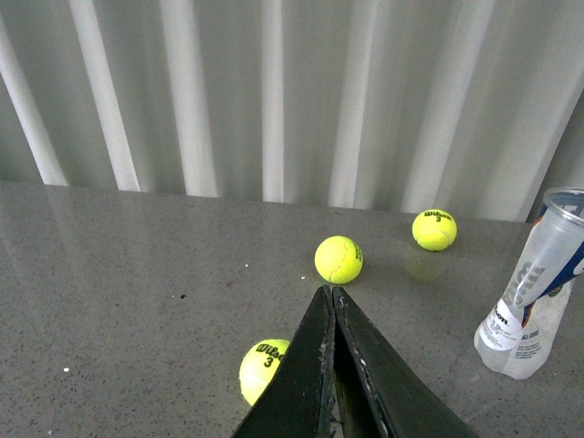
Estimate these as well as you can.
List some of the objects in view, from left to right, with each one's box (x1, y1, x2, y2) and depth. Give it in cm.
1. yellow tennis ball: [239, 339, 289, 405]; 33.3 cm
2. yellow tennis ball: [315, 235, 363, 285]; 49.1 cm
3. yellow tennis ball: [412, 209, 457, 251]; 57.9 cm
4. clear plastic tennis ball can: [474, 188, 584, 380]; 36.5 cm

